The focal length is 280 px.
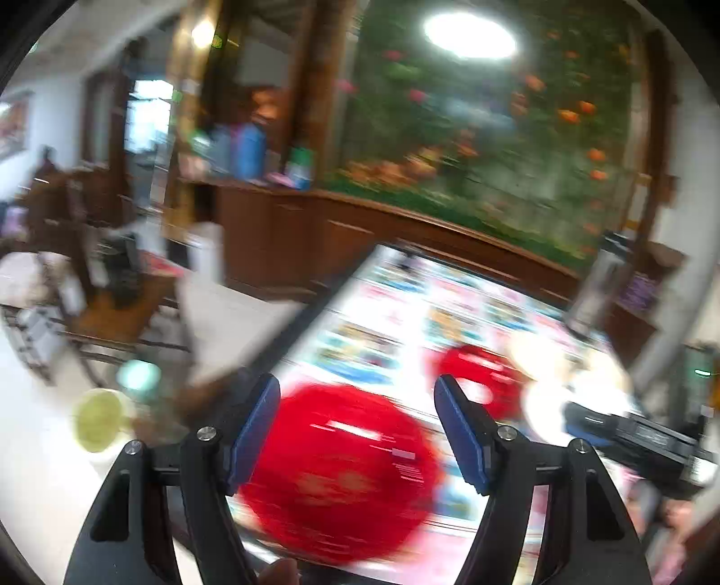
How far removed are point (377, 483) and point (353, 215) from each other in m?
1.405

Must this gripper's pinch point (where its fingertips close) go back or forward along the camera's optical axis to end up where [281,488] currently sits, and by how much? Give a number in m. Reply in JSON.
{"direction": "forward", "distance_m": 0.096}

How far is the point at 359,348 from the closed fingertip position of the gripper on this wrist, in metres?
0.312

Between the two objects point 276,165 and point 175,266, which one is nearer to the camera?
point 276,165

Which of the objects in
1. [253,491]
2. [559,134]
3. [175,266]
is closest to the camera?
[253,491]

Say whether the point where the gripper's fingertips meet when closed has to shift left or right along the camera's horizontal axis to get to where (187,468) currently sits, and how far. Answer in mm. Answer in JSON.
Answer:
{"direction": "left", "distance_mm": 47}

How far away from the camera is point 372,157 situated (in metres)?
1.353

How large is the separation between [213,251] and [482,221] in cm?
170.8

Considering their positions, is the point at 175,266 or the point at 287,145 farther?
the point at 175,266

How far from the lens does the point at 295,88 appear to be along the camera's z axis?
3.924 ft

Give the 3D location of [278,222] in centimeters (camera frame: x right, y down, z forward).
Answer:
(-45.2, -47.1, 149.9)

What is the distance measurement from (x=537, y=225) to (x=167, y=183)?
2.534 m

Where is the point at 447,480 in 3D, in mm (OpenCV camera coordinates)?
(106, 205, 264)

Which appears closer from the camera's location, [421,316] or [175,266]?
[421,316]

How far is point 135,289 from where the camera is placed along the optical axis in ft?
2.492

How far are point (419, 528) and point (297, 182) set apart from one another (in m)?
1.580

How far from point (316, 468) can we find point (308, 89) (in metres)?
1.779

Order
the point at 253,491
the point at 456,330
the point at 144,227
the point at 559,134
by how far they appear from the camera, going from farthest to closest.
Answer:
the point at 144,227 → the point at 559,134 → the point at 456,330 → the point at 253,491

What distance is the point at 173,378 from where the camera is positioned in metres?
1.068

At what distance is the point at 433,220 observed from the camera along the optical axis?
135.8cm

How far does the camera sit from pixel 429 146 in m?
1.225

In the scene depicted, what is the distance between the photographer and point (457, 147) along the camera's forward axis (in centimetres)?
118.7

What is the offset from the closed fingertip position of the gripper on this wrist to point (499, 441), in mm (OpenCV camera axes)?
(45, 9, -59)

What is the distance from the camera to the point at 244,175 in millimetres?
1461

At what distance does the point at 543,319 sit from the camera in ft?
2.106

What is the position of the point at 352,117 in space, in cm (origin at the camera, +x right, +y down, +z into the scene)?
(-2.7, -103.1, 127.3)

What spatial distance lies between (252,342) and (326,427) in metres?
1.223
